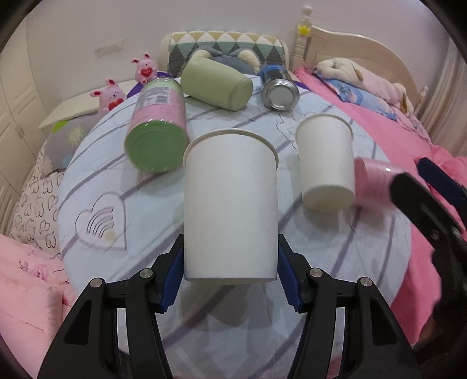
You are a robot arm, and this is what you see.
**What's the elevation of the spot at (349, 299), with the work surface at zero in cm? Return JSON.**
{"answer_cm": 6.9}

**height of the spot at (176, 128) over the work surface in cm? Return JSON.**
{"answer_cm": 5.1}

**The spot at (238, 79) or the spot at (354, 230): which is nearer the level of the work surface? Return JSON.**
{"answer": "spot at (354, 230)"}

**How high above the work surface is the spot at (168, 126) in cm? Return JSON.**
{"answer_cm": 5.4}

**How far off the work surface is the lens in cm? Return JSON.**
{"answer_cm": 13.9}

